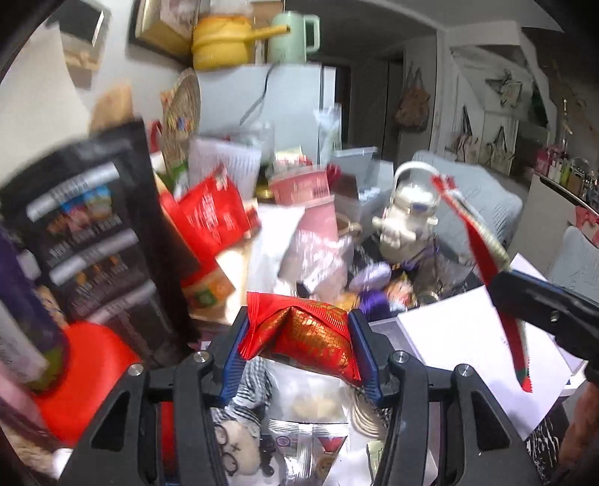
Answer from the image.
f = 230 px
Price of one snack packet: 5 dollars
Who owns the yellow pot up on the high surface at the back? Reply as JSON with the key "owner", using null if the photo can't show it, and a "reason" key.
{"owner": null, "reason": "The photo can't show who owns the pot."}

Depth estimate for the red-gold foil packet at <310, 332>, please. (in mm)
96 millimeters

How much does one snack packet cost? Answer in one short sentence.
One snack packet costs 5 dollars.

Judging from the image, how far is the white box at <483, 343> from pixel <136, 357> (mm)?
339 millimeters

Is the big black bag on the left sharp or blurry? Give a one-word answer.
Blurry

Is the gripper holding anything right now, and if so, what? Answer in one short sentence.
It is holding a shiny red wrapped packet with gold markings between its jaws.

